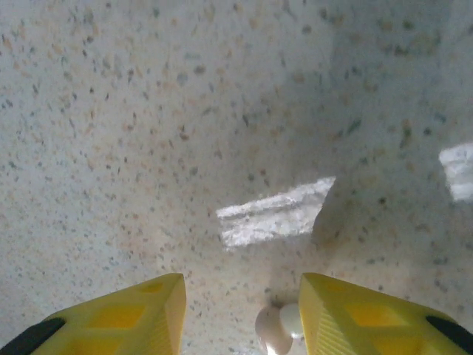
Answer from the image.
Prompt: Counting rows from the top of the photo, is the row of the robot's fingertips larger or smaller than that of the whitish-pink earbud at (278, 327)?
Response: smaller

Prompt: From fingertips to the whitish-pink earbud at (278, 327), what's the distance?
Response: 4.1 cm

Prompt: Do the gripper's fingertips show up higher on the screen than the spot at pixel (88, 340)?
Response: yes

